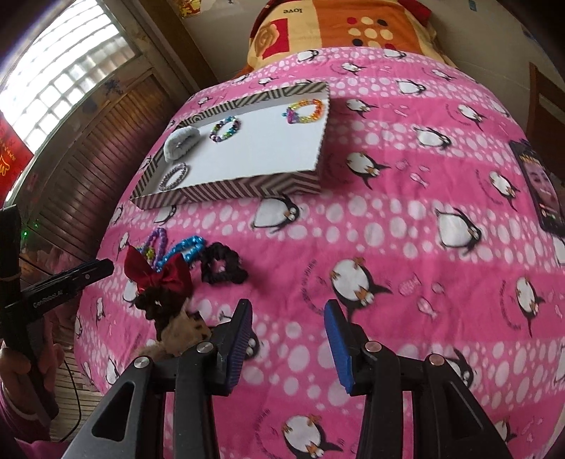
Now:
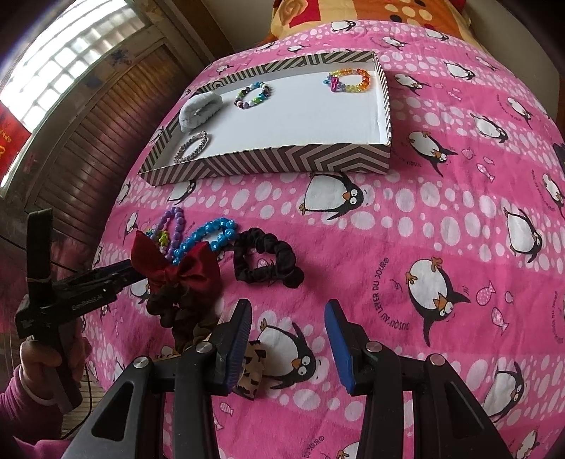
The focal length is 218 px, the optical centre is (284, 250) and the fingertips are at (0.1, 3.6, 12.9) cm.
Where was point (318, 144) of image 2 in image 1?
[261, 174]
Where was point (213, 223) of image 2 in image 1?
[187, 240]
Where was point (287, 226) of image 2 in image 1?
[240, 240]
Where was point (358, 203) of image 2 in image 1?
[295, 218]
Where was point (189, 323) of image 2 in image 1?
[166, 316]
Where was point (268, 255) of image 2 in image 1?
[223, 261]
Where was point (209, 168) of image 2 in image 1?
[186, 196]
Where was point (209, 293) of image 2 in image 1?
[183, 293]
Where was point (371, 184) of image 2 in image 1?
[307, 202]
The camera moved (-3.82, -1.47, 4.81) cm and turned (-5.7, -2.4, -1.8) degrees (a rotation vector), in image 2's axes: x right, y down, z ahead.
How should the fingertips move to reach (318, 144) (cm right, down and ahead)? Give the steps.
Same point in image 1: (261, 174)
Lens distortion: too large to triangulate
Estimated depth: about 15.0 cm
Right of the camera: about 2.6 cm
Down from the camera: about -8.0 cm
Offset = (right, down, depth) - fingertips = (2.6, -8.0, 15.0) - (0.1, 3.6, 12.9) = (2.5, -11.6, 2.1) cm
If I closed now, would that point be between the fingertips? no
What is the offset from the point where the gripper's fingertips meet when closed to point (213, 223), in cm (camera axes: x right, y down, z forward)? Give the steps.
Same point in image 1: (187, 240)
Lens distortion: too large to triangulate
Estimated depth: about 20.0 cm
Right of the camera: about -6.9 cm
Down from the camera: about -2.5 cm
Offset = (right, down, depth) - fingertips = (-6.9, -2.5, 20.0) - (0.1, 3.6, 12.9) = (-7.0, -6.1, 7.1) cm
If I closed now, would that point be between the fingertips? no
